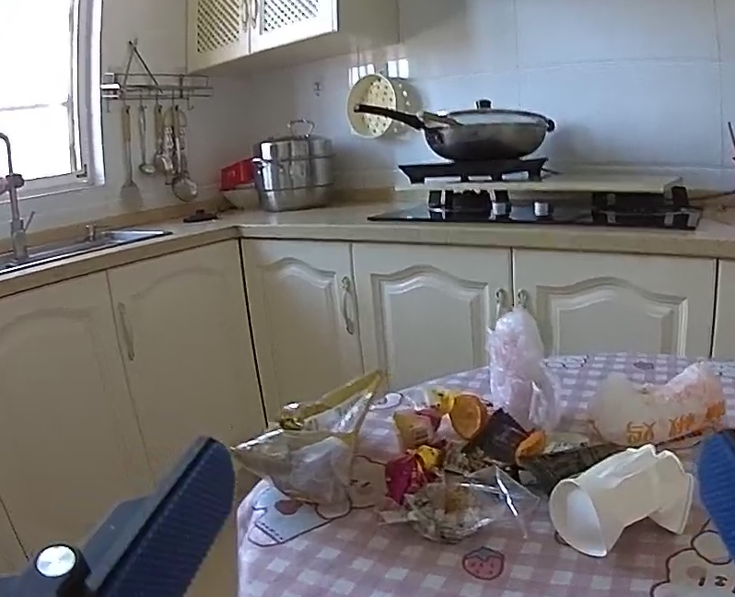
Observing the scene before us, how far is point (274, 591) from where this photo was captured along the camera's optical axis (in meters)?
0.313

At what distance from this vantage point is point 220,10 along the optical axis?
182.6 centimetres

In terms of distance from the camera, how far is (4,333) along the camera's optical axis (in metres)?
1.042

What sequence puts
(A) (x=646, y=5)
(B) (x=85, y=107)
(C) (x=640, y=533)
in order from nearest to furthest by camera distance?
(C) (x=640, y=533) < (A) (x=646, y=5) < (B) (x=85, y=107)

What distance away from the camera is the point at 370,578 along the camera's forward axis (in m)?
0.320

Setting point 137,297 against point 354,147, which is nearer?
point 137,297

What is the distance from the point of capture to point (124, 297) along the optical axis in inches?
50.97

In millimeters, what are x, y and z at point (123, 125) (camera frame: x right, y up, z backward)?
(-881, 589, -1816)

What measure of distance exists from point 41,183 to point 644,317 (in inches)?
71.31

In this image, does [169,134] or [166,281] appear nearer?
[166,281]

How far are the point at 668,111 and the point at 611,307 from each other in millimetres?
705

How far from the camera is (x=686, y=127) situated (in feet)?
4.265

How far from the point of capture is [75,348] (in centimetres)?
119.5

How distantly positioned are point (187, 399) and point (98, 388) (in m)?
0.285

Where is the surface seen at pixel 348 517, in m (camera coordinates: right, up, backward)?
(-0.017, -0.155, -0.385)

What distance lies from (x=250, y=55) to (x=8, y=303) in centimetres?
118.2

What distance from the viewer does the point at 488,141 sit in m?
1.320
